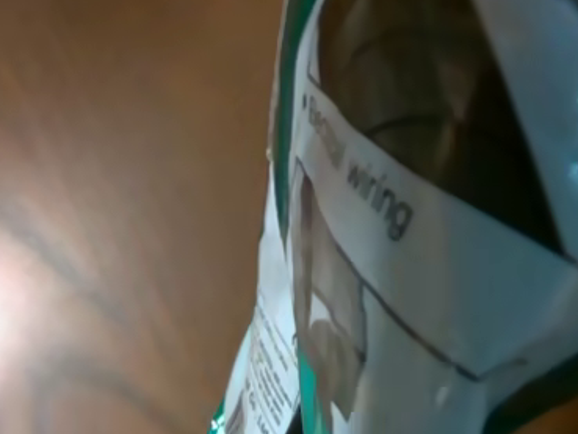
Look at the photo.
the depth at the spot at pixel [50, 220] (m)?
~0.258 m.
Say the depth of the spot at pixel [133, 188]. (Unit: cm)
~26.2 cm.
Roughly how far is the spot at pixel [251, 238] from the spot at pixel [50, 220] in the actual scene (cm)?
~9.6 cm.
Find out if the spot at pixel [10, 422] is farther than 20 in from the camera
No.
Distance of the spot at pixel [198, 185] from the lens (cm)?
~26.4 cm.
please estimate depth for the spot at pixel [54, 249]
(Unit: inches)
~10.1 in.
